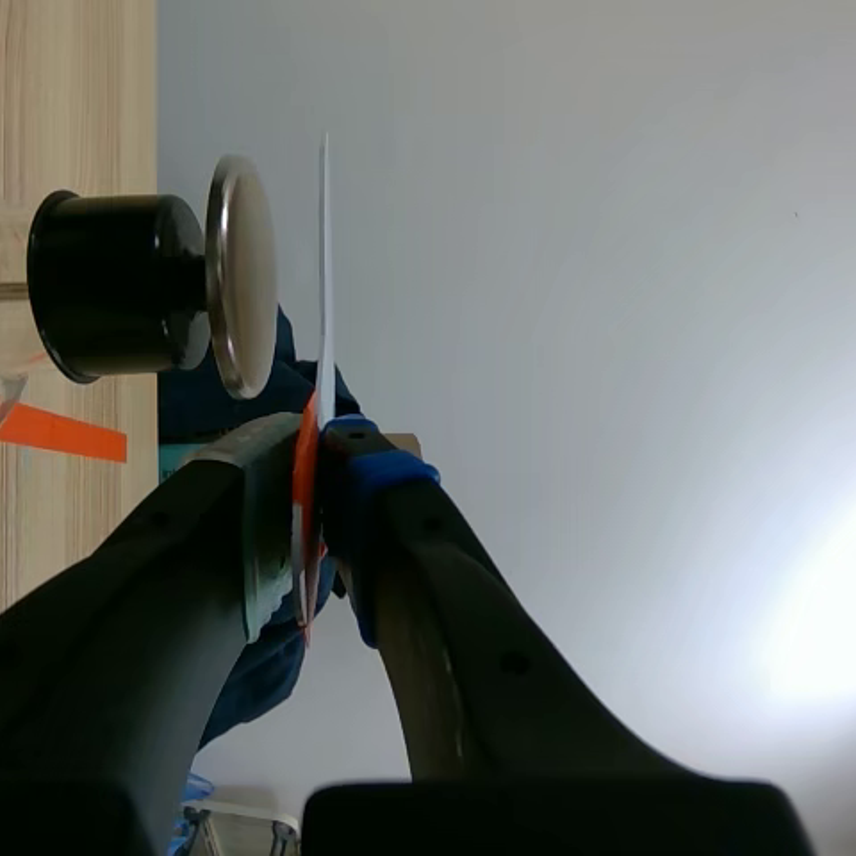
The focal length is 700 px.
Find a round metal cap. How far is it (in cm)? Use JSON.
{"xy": [241, 302], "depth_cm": 13.7}
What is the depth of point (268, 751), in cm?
171.0
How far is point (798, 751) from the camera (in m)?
1.680
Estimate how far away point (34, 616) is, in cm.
6.9
